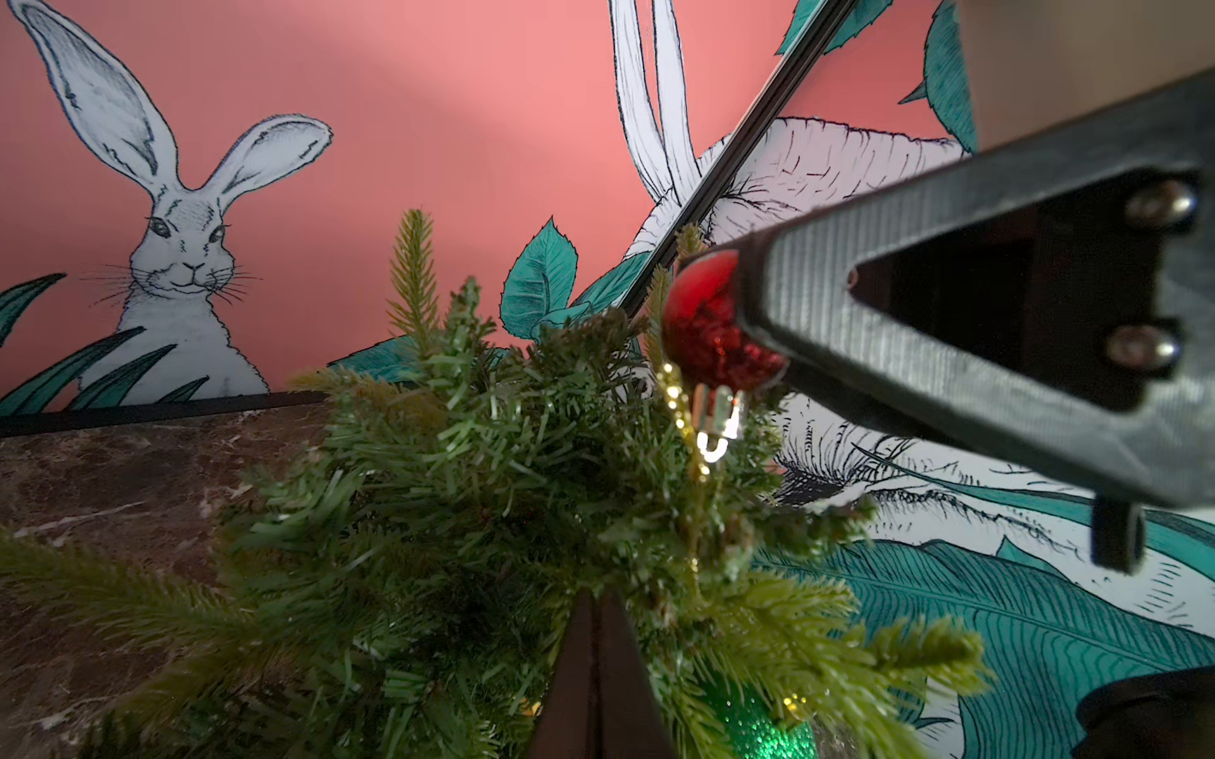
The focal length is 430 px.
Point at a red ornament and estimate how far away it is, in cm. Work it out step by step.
Pixel: (719, 357)
Endpoints: (685, 268), (742, 390)
Span in the image = sqrt((742 - 685)^2 + (390 - 268)^2) = 135 px
True span ≈ 2.5 cm
Depth = focal length * true span / span in the image = 430 * 2.5 / 135 = 8.0 cm
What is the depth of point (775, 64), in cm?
70.3
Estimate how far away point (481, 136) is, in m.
0.474
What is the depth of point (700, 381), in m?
0.083
